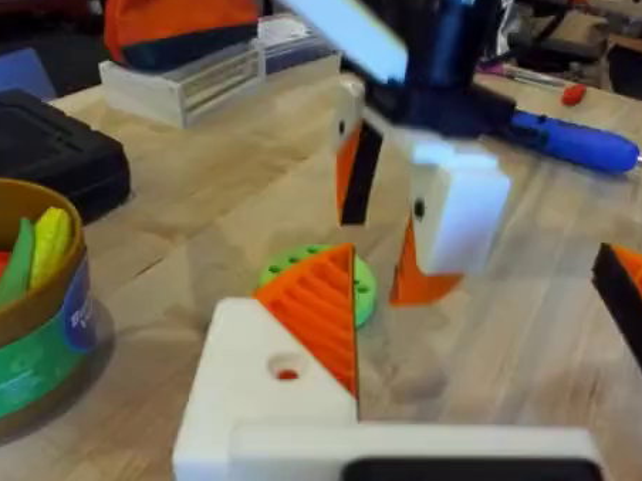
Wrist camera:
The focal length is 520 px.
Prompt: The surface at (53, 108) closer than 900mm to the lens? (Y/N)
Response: Y

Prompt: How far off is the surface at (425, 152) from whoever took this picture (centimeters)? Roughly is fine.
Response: around 26cm

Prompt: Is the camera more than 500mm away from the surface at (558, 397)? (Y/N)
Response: N

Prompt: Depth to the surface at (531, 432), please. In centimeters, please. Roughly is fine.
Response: around 10cm

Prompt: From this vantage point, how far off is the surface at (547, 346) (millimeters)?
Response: around 376mm

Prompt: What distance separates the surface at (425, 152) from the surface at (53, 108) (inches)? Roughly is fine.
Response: around 15in

